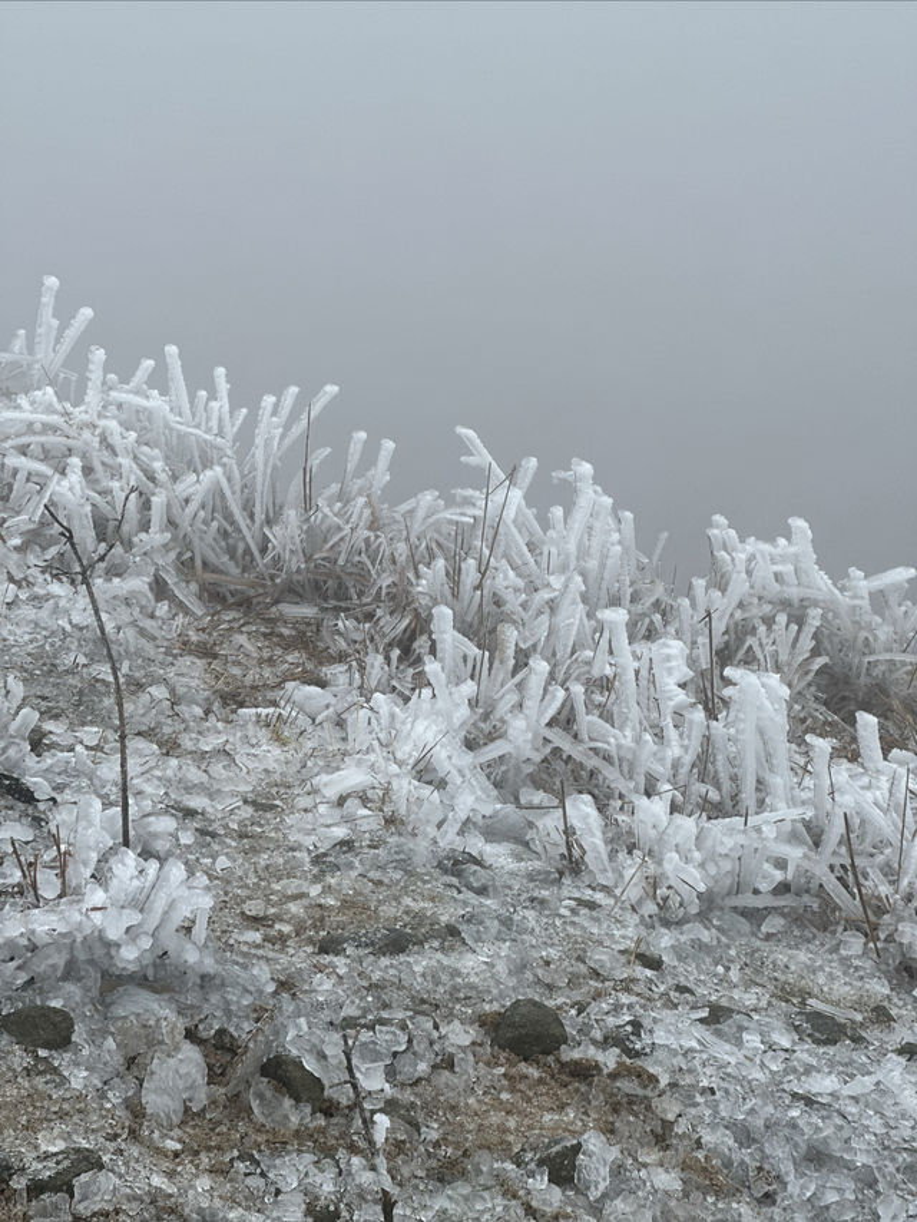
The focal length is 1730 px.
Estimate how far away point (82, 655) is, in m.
1.843
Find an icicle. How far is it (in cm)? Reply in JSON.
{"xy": [745, 734], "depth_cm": 165.4}
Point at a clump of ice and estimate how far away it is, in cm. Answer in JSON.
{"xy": [174, 1083], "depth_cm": 115.1}
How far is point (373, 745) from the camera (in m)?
1.702
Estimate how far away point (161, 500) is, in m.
2.090
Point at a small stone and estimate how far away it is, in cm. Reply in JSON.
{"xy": [62, 1171], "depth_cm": 107.0}
